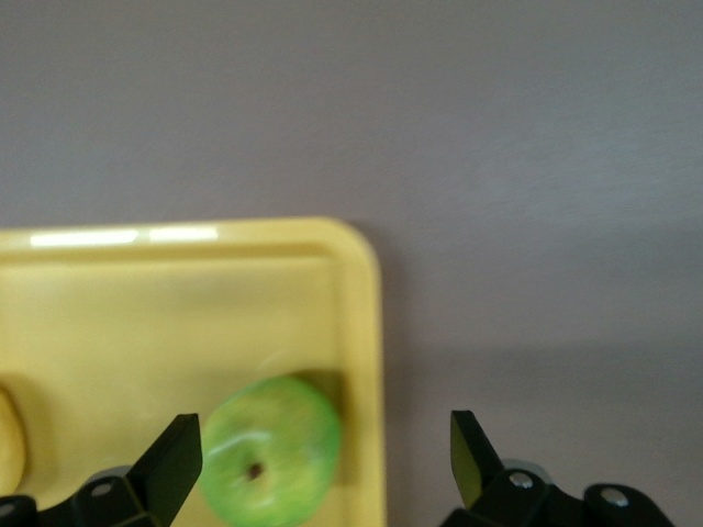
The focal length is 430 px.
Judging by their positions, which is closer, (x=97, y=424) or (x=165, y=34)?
(x=165, y=34)

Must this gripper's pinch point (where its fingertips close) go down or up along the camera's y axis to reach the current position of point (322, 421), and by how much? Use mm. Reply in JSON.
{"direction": "down", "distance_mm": 27}

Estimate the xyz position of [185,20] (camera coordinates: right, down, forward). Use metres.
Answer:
(-0.108, -0.156, 0.269)

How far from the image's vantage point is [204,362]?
28.6cm

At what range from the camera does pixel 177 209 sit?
0.281 metres

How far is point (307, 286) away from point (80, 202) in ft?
0.548

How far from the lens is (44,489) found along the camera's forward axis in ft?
1.017

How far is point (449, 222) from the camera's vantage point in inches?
10.32

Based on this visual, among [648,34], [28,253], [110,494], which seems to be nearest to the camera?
[110,494]

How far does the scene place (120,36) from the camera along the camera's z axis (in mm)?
274

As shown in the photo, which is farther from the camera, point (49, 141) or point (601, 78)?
point (49, 141)

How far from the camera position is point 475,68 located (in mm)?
252

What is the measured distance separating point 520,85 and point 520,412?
7.92 inches

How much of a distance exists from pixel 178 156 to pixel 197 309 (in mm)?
101

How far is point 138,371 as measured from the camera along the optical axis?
0.957ft

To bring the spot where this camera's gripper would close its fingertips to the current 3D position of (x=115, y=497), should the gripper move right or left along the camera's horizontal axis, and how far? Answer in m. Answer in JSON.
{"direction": "left", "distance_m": 0.046}

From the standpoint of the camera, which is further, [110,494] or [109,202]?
[109,202]

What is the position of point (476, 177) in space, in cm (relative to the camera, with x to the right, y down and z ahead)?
(7.4, -5.3, 25.8)

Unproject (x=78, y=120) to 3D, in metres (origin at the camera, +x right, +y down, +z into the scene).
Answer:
(-0.185, -0.097, 0.282)

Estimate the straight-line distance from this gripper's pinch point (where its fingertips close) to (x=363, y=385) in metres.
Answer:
0.087

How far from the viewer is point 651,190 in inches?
9.75

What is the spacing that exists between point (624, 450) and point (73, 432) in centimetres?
37.3

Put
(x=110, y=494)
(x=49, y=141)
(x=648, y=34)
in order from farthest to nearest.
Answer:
(x=49, y=141), (x=648, y=34), (x=110, y=494)

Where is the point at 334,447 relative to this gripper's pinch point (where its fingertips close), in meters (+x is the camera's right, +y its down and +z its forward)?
(0.000, 0.042, 0.074)

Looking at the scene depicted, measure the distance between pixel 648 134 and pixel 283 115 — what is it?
0.714ft

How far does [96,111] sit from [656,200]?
1.172 ft

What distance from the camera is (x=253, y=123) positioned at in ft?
0.886
